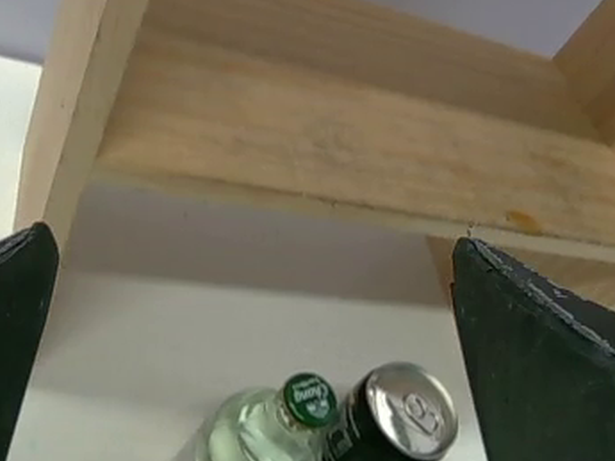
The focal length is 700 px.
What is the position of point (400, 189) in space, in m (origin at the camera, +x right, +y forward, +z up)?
(0.050, 0.378, 0.023)

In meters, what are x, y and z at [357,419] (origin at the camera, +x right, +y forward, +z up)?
(0.026, 0.379, -0.099)

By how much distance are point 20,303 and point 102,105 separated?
158 mm

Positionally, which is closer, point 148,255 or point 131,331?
point 131,331

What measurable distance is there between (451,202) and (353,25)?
151 millimetres

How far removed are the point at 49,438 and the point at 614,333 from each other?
1.343ft

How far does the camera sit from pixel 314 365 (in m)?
0.552

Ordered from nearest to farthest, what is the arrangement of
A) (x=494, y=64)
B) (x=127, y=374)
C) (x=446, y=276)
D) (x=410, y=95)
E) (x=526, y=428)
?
(x=526, y=428), (x=410, y=95), (x=127, y=374), (x=494, y=64), (x=446, y=276)

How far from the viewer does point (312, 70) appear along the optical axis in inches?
16.19

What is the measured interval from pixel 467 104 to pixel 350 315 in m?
0.217

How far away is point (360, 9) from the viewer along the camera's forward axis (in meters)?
0.482

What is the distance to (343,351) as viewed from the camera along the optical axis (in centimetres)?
57.3

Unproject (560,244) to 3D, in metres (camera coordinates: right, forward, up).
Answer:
(0.149, 0.420, -0.008)

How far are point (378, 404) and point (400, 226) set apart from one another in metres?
0.094

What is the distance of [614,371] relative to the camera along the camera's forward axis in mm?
83

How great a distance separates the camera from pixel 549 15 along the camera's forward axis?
0.673m

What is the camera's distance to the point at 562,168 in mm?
467

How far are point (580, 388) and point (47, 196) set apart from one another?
0.274 meters

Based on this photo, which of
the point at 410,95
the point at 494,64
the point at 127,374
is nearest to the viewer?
the point at 410,95

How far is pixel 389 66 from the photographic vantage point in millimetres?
452

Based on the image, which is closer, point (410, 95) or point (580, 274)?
point (410, 95)

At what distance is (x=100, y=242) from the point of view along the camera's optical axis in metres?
0.532

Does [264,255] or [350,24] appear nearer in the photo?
[350,24]
